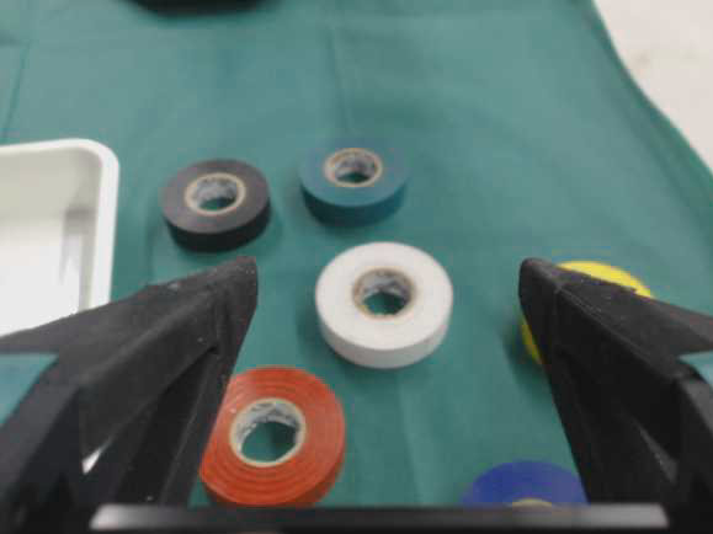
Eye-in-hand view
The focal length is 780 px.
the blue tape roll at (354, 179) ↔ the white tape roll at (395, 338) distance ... 14.3cm
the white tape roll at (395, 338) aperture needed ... 7.4cm
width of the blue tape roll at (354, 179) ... 6.7cm
